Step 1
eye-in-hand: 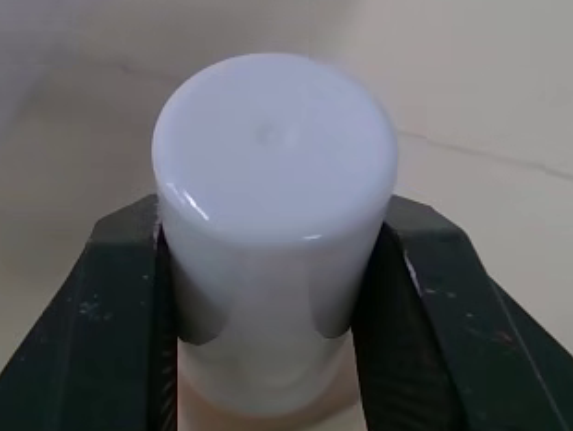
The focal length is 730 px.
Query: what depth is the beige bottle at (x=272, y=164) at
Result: 75 mm
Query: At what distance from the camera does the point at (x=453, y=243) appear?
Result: 80 mm
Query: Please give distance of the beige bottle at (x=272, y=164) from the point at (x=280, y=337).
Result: 21 mm
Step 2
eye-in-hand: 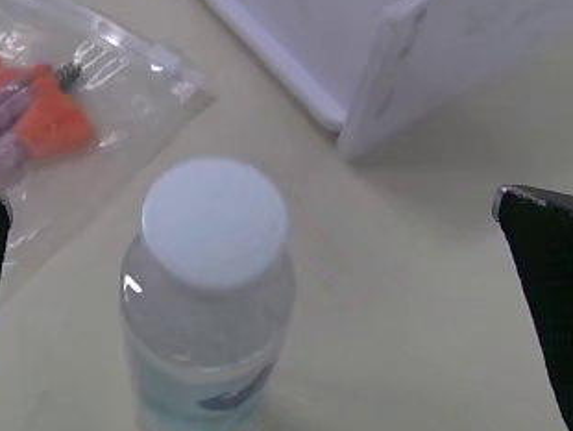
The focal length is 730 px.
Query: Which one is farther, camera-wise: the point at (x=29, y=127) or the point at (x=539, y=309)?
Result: the point at (x=29, y=127)
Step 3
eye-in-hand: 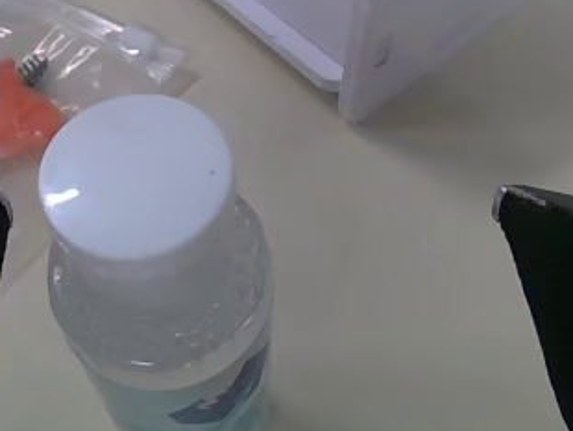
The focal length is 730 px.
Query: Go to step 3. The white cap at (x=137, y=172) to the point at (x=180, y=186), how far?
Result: 5 mm
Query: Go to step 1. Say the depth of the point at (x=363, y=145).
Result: 77 mm
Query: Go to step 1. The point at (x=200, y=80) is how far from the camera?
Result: 81 mm
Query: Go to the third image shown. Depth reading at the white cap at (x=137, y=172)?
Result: 79 mm
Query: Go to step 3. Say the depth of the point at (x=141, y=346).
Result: 96 mm
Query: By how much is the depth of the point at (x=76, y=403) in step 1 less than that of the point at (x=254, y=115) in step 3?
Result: 150 mm
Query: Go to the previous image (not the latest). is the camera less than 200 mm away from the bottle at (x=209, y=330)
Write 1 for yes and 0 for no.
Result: 1
